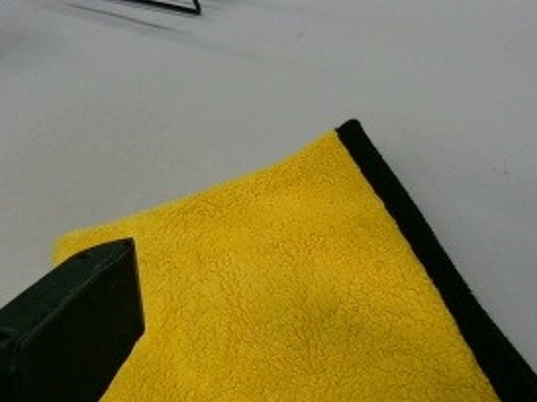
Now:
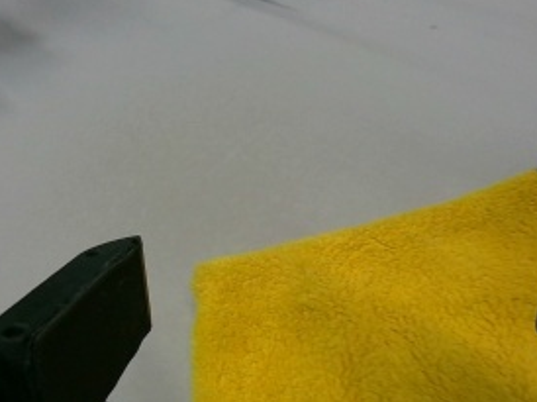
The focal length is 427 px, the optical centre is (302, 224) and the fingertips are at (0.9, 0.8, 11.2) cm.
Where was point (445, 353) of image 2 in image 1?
[248, 283]
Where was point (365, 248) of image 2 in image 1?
[197, 209]
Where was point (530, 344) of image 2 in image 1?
[318, 267]
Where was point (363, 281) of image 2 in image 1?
[193, 236]
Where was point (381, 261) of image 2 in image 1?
[210, 219]
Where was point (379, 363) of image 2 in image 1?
[192, 296]
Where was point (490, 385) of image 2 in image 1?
[277, 301]
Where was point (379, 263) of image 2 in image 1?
[208, 221]
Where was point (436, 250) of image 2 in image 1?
[257, 205]
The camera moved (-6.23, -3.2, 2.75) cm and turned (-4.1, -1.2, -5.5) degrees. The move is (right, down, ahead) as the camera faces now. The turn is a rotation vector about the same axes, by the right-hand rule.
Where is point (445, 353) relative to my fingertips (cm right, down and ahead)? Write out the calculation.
In image 1: (248, 283)
Lens distortion: small
Corrected for the turn = (248, 283) rotated by (4.1, 1.2, 5.5) degrees = (253, 247)
Shift in x = 253 - 445 = -192 px
Pixels from centre = 253 - 302 = -49 px
Depth = (focal length * move right - pixels from centre * move ahead) / shift = (427 * (-6.23) - (-49) * 2.75) / (-192) = (-2660.21 - (-134.75)) / (-192) = -2525.46 / (-192) = 13.2 cm
Right of the camera = (x - centre x) * depth / focal length = (445 - 302) * 13.2 / 427 = 4.4 cm
Down from the camera = (y - centre y) * depth / focal length = (353 - 224) * 13.2 / 427 = 4.0 cm
From the fingertips = (right, down, depth) - fingertips = (4.4, 4.0, 13.2) - (0.9, 0.8, 11.2) = (3.5, 3.2, 2.0) cm
If I closed now, would that point be between the fingertips? no
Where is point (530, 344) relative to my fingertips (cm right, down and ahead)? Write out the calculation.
In image 1: (318, 267)
Lens distortion: small
Corrected for the turn = (318, 267) rotated by (4.1, 1.2, 5.5) degrees = (324, 238)
Shift in x = 324 - 530 = -206 px
Pixels from centre = 324 - 302 = 22 px
Depth = (focal length * move right - pixels from centre * move ahead) / shift = (427 * (-6.23) - 22 * 2.75) / (-206) = (-2660.21 - 60.5) / (-206) = -2720.71 / (-206) = 13.2 cm
Right of the camera = (x - centre x) * depth / focal length = (530 - 302) * 13.2 / 427 = 7.0 cm
Down from the camera = (y - centre y) * depth / focal length = (344 - 224) * 13.2 / 427 = 3.7 cm
From the fingertips = (right, down, depth) - fingertips = (7.0, 3.7, 13.2) - (0.9, 0.8, 11.2) = (6.1, 2.9, 2.0) cm
If I closed now, would that point be between the fingertips? no
